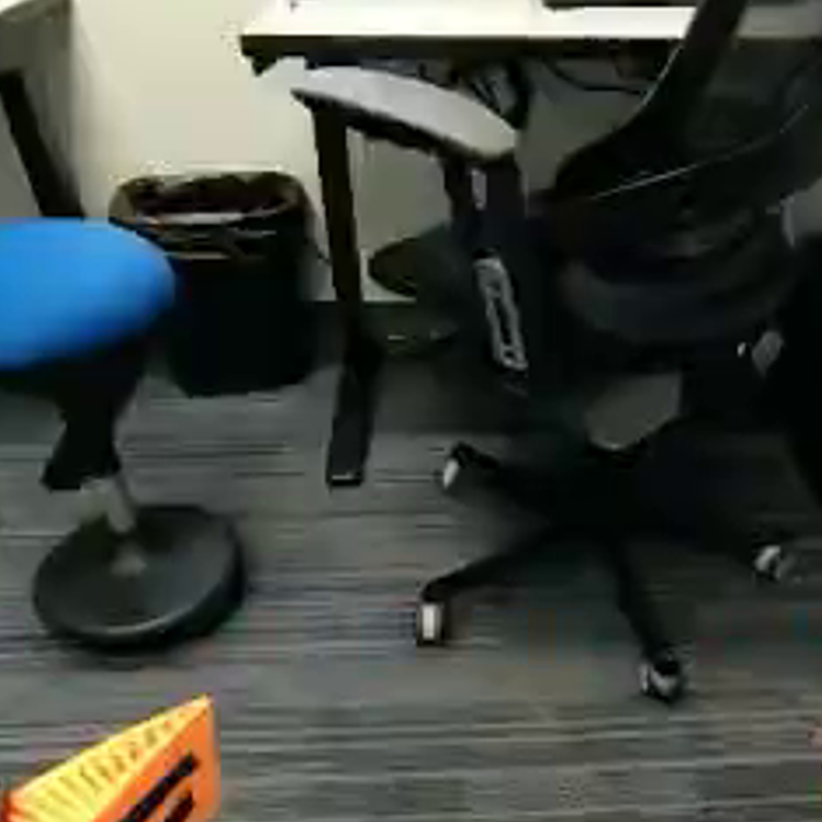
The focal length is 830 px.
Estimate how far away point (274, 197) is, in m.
1.776
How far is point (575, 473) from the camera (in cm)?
155.7
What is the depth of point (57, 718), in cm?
120.4
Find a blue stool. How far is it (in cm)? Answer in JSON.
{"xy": [47, 306], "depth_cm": 92.0}
